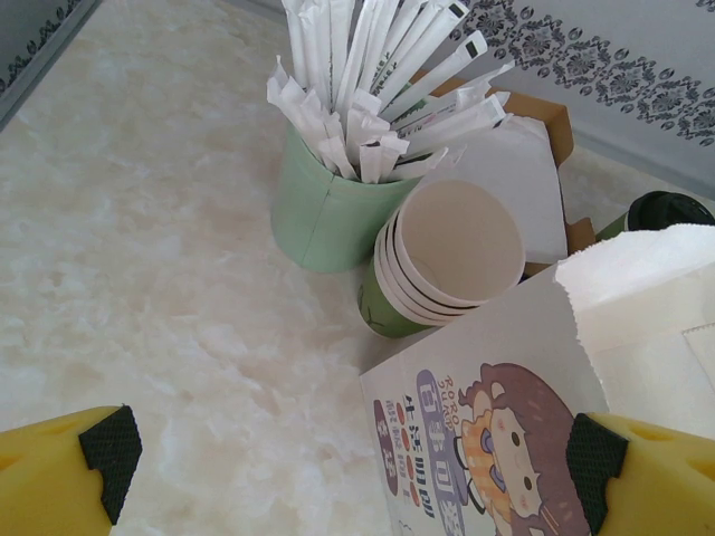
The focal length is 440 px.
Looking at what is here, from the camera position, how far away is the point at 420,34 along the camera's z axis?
0.285 m

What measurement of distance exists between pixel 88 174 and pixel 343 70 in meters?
0.263

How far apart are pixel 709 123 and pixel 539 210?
11.09 inches

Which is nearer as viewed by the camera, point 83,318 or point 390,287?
point 390,287

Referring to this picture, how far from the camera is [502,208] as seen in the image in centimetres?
29.5

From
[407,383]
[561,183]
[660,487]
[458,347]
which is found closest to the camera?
[660,487]

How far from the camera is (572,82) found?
21.13 inches

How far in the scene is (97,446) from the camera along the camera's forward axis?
0.081m

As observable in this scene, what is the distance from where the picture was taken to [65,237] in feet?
1.229

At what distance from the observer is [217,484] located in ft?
1.097

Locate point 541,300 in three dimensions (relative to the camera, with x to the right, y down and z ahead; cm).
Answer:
(6.7, 1.0, 15.3)

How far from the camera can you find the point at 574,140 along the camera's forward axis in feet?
1.901

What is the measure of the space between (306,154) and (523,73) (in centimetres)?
39.8

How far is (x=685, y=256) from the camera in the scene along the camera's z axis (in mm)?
181

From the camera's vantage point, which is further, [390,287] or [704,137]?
[704,137]

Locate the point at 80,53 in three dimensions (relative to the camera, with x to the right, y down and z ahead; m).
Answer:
(-0.275, -0.224, 0.444)

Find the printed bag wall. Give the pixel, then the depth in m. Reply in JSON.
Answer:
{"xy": [492, 437], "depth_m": 0.192}

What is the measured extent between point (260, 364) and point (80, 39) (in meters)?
0.386
